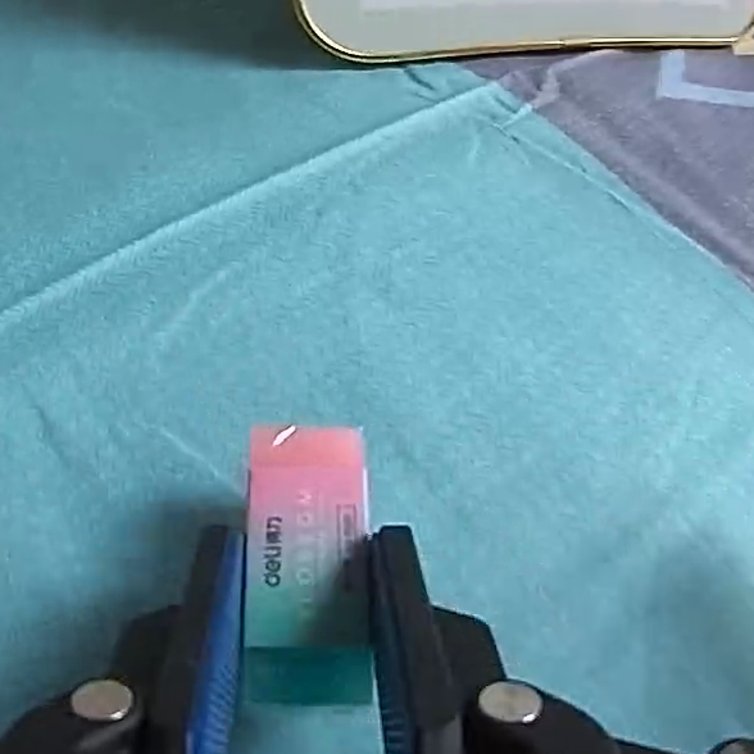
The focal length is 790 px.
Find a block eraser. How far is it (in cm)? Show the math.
Position in the image: (308, 475)
Endpoints: (308, 427), (308, 703)
Apparent span = 703 - 427 = 276 px
Real span ≈ 4.6 cm
Depth = focal length * real span / apparent span = 790 * 4.6 / 276 = 13.2 cm
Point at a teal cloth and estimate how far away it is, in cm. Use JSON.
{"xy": [136, 225], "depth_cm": 19.6}
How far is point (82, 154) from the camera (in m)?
0.215
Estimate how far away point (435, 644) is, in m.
0.089
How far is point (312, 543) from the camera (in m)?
0.120
